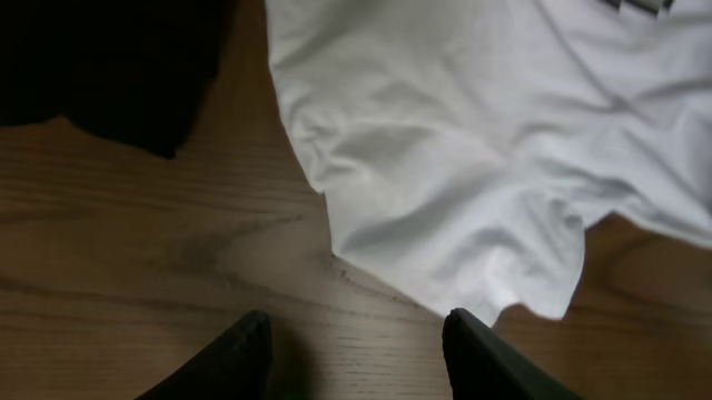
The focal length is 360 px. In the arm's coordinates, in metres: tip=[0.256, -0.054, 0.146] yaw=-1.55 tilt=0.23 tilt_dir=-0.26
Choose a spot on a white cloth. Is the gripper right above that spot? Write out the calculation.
White cloth: at (495, 120)
Spot straight below the gripper: (342, 196)
Gap right in the image ≈ 0.102 m
Gap up in the image ≈ 0.052 m
Image right, in the arm's axes = (cos(yaw), sin(yaw)) = (cos(-1.55), sin(-1.55)) = (0.021, -1.000)
Image up, in the arm's axes = (-sin(yaw), cos(yaw)) = (1.000, 0.021)
Move = gap right × image right + gap up × image up = 0.102 × (0.021, -1.000) + 0.052 × (1.000, 0.021) = (0.054, -0.101) m
Goal = tip + move = (0.256, -0.054) + (0.054, -0.101) = (0.310, -0.155) m
Length of the move = √(0.054² + (-0.101)²) = 0.115 m
Lined up (within 0.02 m)? 0.115 ≥ 0.02, so no
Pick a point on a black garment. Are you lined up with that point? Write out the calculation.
Black garment: at (109, 61)
Spot straight below the gripper: (342, 196)
Gap right in the image ≈ -0.119 m
Gap up in the image ≈ 0.080 m
Image right, in the arm's axes = (cos(yaw), sin(yaw)) = (cos(-1.55), sin(-1.55)) = (0.021, -1.000)
Image up, in the arm's axes = (-sin(yaw), cos(yaw)) = (1.000, 0.021)
Move = gap right × image right + gap up × image up = -0.119 × (0.021, -1.000) + 0.080 × (1.000, 0.021) = (0.078, 0.121) m
Goal = tip + move = (0.256, -0.054) + (0.078, 0.121) = (0.334, 0.067) m
Length of the move = √(0.078² + 0.121²) = 0.144 m
Lined up (within 0.02 m)? 0.144 ≥ 0.02, so no
